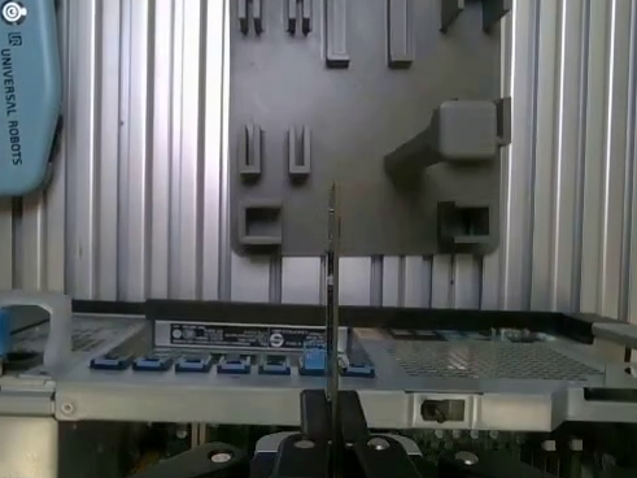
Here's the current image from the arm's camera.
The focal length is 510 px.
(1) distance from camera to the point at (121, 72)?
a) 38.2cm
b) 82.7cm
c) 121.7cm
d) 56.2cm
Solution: a) 38.2cm
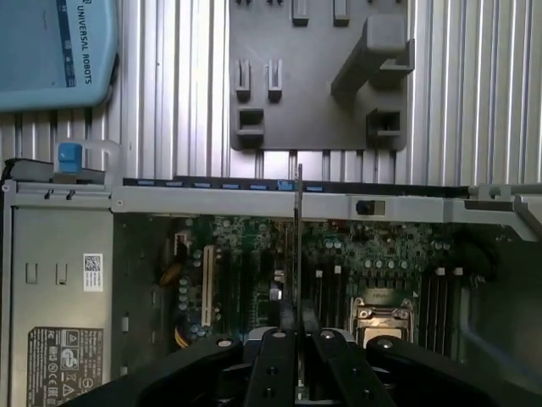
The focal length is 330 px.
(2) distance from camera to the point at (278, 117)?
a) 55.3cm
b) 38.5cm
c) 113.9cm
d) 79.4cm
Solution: b) 38.5cm
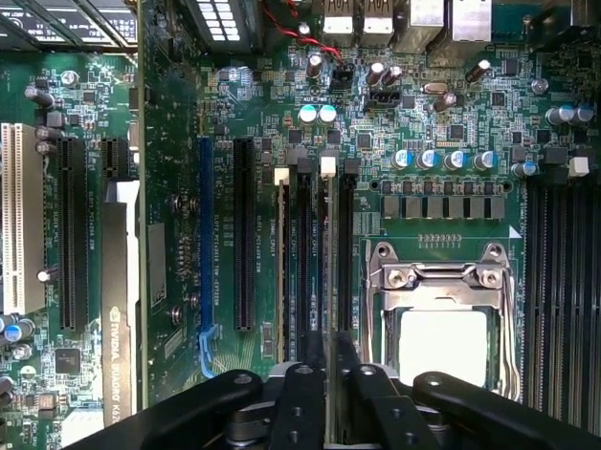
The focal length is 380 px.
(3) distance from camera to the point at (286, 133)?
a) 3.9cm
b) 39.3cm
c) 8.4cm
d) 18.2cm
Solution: d) 18.2cm
